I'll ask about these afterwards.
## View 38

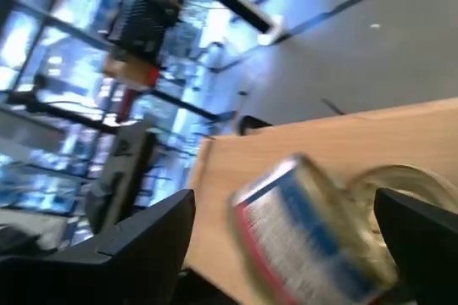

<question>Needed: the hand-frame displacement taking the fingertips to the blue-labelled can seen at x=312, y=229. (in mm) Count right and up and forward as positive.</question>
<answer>(+17, -33, +26)</answer>
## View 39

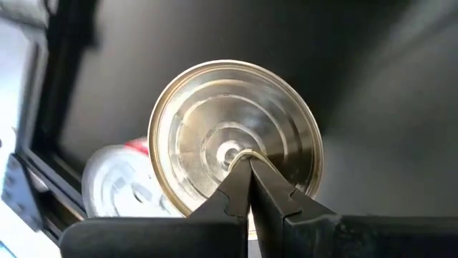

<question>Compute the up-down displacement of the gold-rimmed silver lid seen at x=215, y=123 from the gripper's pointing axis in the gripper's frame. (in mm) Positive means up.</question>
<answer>+17</answer>
